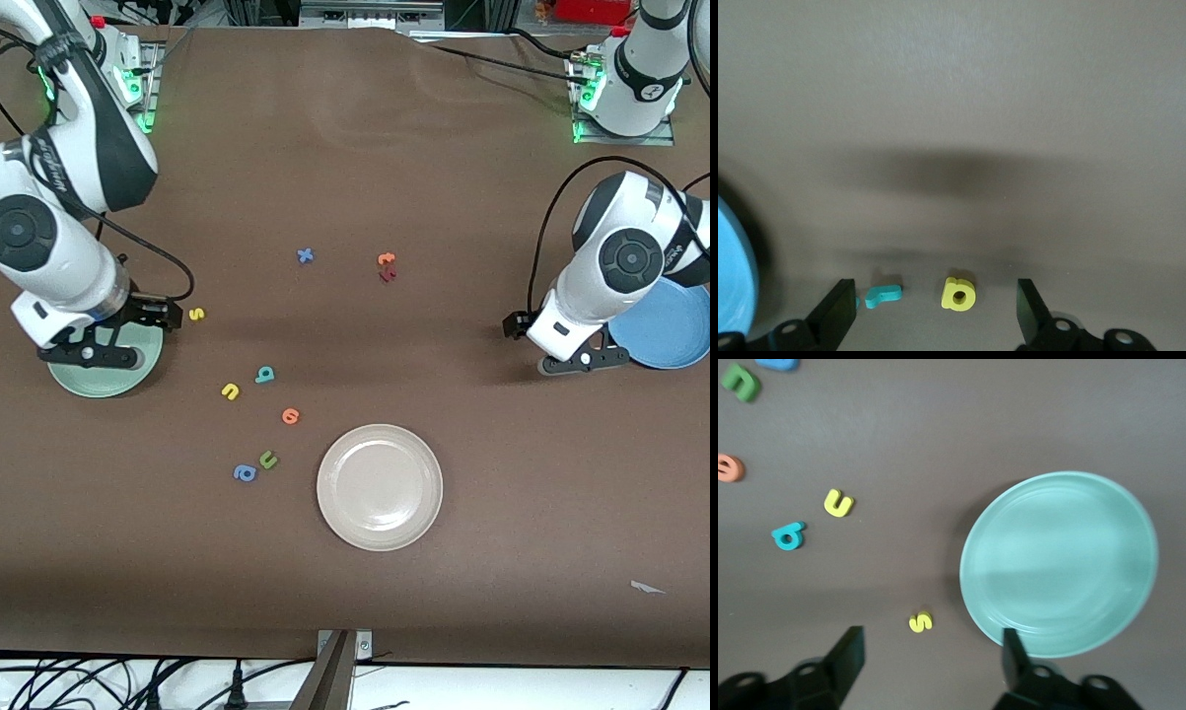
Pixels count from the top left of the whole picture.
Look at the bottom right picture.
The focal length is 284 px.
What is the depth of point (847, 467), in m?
0.281
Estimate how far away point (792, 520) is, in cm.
29.2
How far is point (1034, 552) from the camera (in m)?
0.299
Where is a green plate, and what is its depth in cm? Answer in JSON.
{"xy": [1060, 562], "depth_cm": 30.3}
